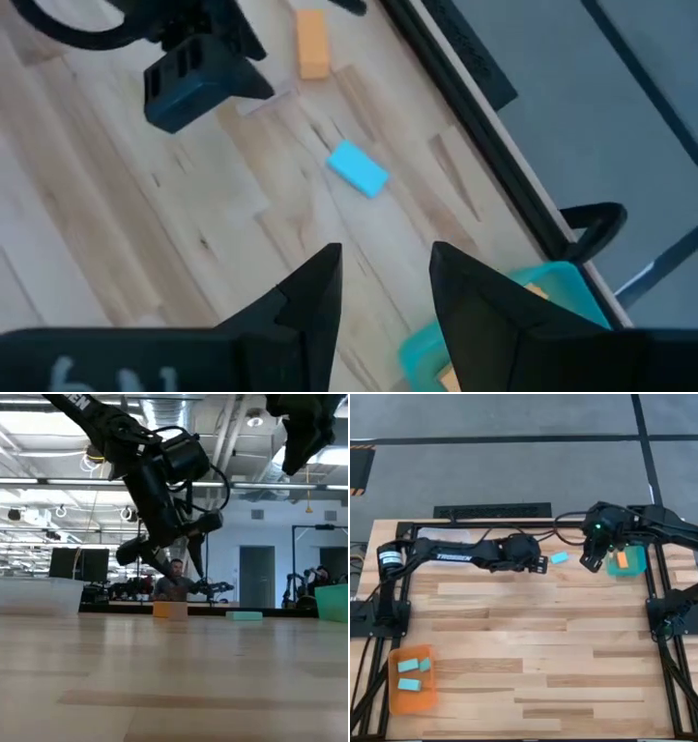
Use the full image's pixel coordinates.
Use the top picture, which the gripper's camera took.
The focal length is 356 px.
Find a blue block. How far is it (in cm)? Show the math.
Pixel: (358, 168)
Edge pixels: (333, 148), (383, 189)
Apparent size = sqrt((383 - 333)^2 + (189 - 148)^2) = 65 px
Real size ≈ 6.4 cm
Depth = focal length * real size / apparent size = 356 * 6.4 / 65 = 35.1 cm
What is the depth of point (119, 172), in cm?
33.8
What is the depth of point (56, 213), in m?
0.323
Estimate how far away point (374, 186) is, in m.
0.362
